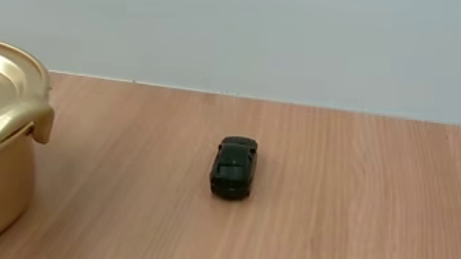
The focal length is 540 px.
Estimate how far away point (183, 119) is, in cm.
44.4
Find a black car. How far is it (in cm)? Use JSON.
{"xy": [234, 168], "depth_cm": 35.6}
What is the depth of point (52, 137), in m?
0.402
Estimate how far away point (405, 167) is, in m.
0.418
